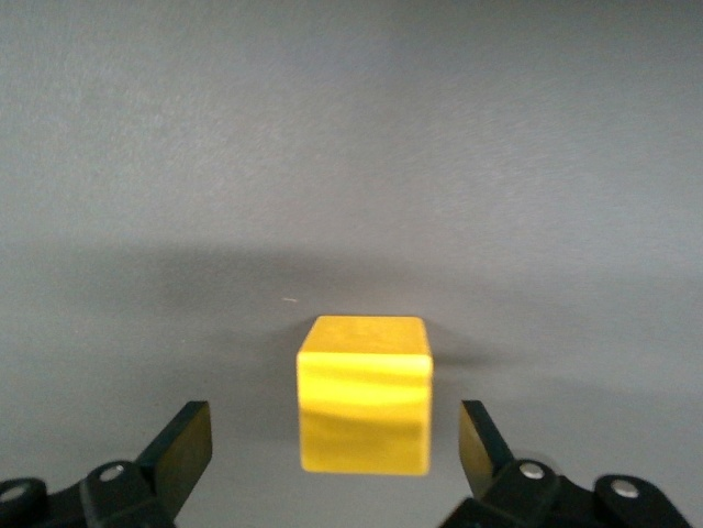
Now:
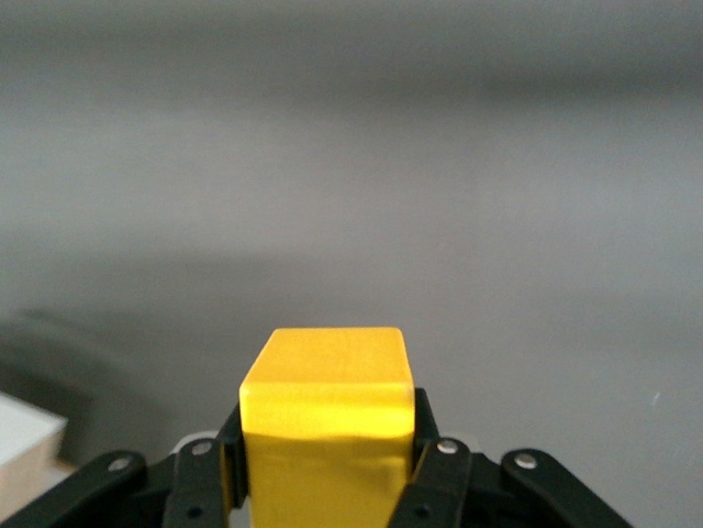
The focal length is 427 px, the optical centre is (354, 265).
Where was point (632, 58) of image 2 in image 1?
out of view
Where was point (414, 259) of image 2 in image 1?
[232, 328]
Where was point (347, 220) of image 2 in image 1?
[89, 231]
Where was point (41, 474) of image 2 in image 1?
out of view
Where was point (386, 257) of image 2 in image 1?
[171, 321]
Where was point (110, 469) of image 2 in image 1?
on the gripper
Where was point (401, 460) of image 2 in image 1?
moved
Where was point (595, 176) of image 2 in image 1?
[634, 179]
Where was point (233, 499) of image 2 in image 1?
on the gripper
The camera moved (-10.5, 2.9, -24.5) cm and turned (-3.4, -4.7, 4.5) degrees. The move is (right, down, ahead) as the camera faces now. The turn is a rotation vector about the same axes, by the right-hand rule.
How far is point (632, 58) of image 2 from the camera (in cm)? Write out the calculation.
Match in image 1: out of view, so can't triangulate
Depth ≈ 39.1 cm
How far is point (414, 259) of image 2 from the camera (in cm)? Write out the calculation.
Match in image 1: (232, 328)
Lens distortion: small
Without the rotation = (232, 328) rotated by (3.4, 4.7, -4.5) degrees = (274, 309)
Parallax in x = 274 − 414 = -140 px
Pixels from centre = 274 − 354 = -80 px
Depth = (focal length × move right − pixels from centre × move ahead) / parallax = (427 × (-10.5) − (-80) × (-24.5)) / (-140) = (-4483.5 − 1960) / (-140) = -6443.5 / (-140) = 46.0 cm
